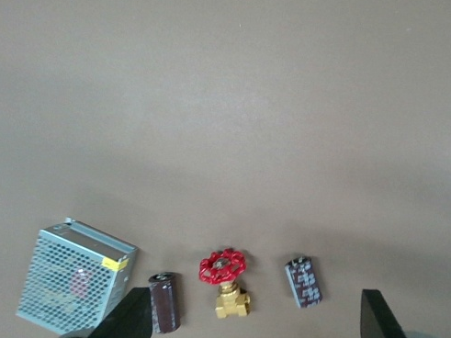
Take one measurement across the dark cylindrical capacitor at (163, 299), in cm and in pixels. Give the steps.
Actual span: about 6.6 cm
Edges: (161, 273), (167, 333)
Span in the image = sqrt((167 - 161)^2 + (333 - 273)^2) = 60 px
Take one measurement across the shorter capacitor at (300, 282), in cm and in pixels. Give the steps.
Actual span: about 2.8 cm
Edges: (290, 285), (316, 278)
Span in the image = sqrt((316 - 290)^2 + (285 - 278)^2) = 27 px
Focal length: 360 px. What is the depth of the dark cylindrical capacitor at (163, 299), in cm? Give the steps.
Distance = focal length * actual span / span in the image = 360 * 6.6 / 60 = 39.6 cm
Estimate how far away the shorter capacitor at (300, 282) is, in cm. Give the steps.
Distance = focal length * actual span / span in the image = 360 * 2.8 / 27 = 37.3 cm
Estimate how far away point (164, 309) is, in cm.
40.0
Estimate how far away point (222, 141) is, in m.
0.40
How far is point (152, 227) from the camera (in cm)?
41.8
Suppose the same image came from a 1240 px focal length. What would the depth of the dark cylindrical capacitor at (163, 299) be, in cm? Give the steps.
Distance = focal length * actual span / span in the image = 1240 * 6.6 / 60 = 136.4 cm
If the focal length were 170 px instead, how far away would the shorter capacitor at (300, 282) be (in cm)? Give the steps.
Distance = focal length * actual span / span in the image = 170 * 2.8 / 27 = 17.6 cm
